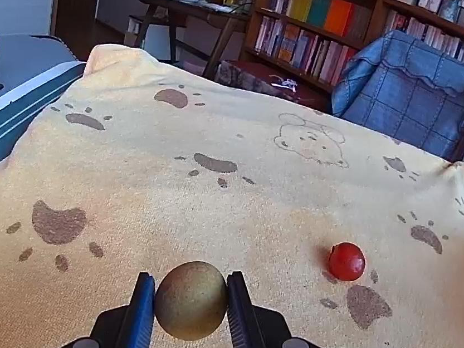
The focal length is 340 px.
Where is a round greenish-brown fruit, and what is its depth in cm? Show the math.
Position in the image: (191, 301)
Opposite edges: (191, 261), (191, 341)
Apparent size = 341 - 261 = 80 px
True size: about 2.9 cm
Distance = focal length * true size / apparent size = 340 * 2.9 / 80 = 12.3 cm
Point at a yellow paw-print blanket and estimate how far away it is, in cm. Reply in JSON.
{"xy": [194, 173], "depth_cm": 30.1}
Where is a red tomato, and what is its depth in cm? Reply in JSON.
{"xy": [347, 260], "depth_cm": 23.7}
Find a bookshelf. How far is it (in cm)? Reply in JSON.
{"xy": [361, 17], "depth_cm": 134.6}
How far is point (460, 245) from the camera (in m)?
0.308
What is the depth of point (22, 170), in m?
0.251
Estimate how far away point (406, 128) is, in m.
1.067
